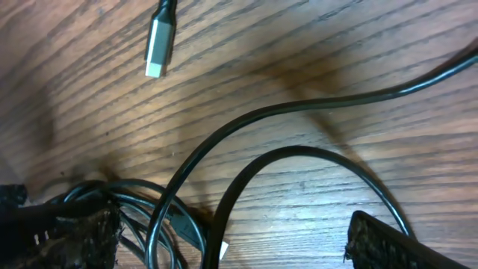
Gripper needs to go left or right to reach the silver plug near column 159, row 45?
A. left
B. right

A.

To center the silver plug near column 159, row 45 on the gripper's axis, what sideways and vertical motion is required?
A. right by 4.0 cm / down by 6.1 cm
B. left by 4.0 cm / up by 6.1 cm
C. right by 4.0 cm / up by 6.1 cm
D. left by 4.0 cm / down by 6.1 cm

B.

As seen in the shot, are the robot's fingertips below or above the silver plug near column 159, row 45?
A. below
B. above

A.

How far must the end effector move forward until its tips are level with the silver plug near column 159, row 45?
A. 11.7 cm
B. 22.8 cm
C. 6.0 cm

C.

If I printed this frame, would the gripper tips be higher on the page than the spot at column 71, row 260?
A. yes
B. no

A.

